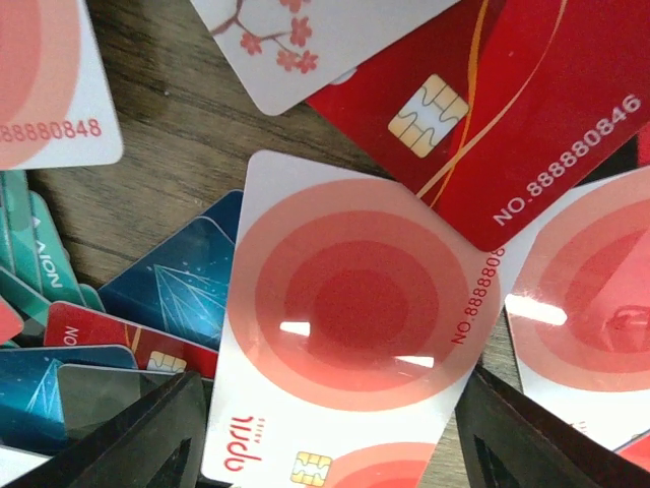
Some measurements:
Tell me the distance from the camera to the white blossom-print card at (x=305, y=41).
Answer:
0.061 meters
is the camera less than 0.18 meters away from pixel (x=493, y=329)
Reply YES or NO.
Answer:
YES
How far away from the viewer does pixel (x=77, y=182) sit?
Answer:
0.077 meters
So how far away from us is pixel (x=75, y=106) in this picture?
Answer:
0.062 meters
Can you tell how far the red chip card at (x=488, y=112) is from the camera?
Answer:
0.064 meters
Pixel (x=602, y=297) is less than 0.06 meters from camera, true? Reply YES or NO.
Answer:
NO
